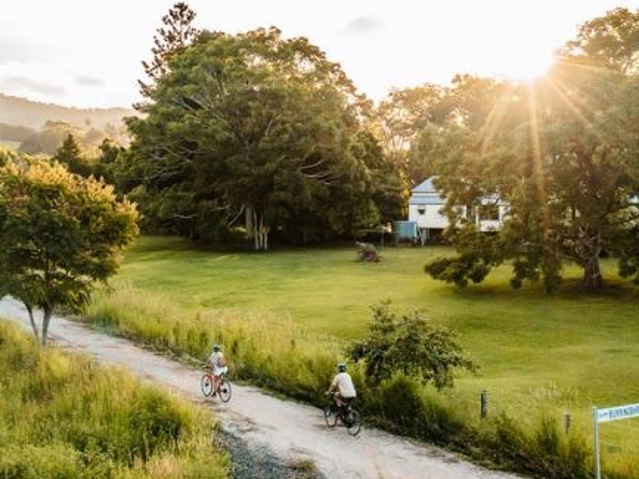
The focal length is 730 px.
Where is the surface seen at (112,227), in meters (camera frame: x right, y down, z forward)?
(-6.54, -0.40, 23.21)

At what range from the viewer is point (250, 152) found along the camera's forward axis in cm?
5812

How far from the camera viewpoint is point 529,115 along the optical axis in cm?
3374

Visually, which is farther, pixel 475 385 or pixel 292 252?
pixel 292 252

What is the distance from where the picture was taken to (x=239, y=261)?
174 feet

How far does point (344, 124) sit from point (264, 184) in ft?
28.9

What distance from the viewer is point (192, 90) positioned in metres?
58.2

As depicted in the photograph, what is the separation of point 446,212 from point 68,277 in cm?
2080

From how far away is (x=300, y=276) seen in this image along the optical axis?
44.4 meters

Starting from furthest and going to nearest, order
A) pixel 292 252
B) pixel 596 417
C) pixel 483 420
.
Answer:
1. pixel 292 252
2. pixel 483 420
3. pixel 596 417

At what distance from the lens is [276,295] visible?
37.0 metres

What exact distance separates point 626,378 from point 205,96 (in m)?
44.3

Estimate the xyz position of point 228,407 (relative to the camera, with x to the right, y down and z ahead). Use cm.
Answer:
(-221, 404, 1802)

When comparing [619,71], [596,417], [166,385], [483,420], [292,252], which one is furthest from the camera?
[292,252]

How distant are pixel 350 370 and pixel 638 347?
12.0m

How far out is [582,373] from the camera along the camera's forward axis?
21460 mm

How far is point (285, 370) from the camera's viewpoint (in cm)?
2006

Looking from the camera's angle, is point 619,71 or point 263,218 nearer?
point 619,71

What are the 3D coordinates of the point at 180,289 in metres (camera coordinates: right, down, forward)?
(-7.56, 2.69, 40.20)

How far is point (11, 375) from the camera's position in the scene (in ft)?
64.6

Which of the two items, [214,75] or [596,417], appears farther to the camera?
[214,75]

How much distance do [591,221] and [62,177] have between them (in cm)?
2435

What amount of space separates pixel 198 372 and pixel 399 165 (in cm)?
5803
